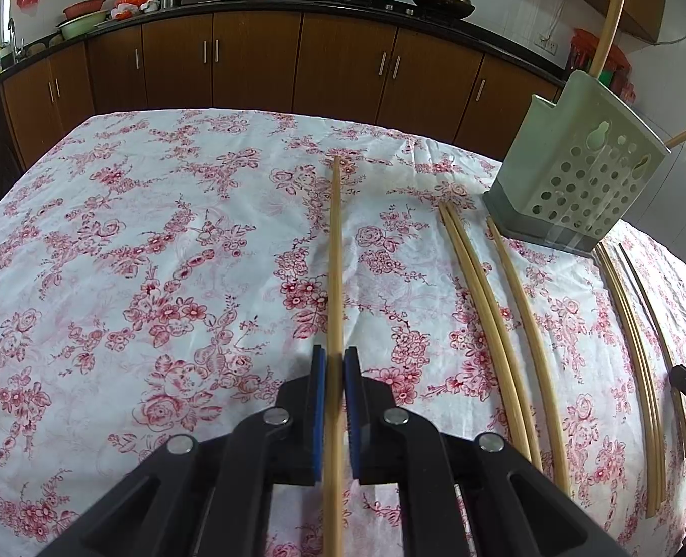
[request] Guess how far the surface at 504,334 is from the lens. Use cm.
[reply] Approximately 14.3 cm.
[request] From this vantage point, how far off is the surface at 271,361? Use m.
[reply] Close to 0.120 m.
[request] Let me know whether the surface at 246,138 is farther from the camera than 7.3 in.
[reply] yes
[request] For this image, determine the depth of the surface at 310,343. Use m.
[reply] Roughly 0.129 m.
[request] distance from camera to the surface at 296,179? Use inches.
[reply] Its depth is about 8.0 in.
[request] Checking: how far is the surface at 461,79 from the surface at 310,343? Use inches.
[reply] It comes to 51.6 in.
